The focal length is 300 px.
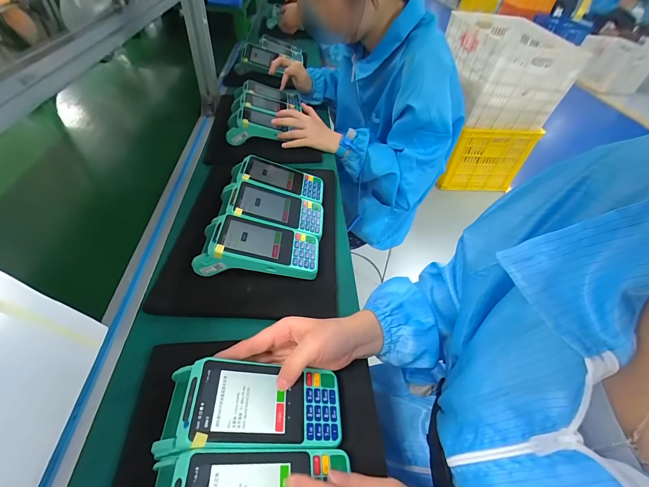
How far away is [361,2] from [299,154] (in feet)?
0.95

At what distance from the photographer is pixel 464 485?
0.24m

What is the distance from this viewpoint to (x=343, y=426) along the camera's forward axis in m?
0.31

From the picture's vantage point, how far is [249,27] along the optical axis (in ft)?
3.90

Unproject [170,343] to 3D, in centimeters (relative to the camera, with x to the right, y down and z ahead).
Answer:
(-18.5, 12.1, 36.7)

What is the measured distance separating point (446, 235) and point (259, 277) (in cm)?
186.3

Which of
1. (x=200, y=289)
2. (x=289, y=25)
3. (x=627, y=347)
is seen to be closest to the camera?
(x=627, y=347)

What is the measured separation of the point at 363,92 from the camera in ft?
2.31

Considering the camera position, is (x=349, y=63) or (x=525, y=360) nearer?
(x=525, y=360)

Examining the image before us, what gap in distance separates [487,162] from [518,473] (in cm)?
162.9

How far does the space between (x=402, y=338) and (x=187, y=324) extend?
268 mm

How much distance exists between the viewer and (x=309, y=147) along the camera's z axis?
2.179 ft

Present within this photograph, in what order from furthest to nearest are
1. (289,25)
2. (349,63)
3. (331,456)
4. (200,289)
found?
(289,25)
(349,63)
(200,289)
(331,456)

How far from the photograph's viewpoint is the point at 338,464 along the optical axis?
0.28 meters

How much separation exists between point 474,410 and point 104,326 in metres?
0.41

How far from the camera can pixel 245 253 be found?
0.41 m

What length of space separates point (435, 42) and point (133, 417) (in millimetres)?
714

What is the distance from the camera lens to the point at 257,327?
0.39 metres

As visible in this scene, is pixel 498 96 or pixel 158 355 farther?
pixel 498 96

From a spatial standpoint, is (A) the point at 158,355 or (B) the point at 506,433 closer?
(B) the point at 506,433

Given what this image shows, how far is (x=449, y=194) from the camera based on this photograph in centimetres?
177.9

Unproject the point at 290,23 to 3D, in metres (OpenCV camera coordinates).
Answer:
(-0.125, -0.811, 1.123)

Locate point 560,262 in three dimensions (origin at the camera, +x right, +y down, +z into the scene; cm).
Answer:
(14.8, 1.2, 19.1)
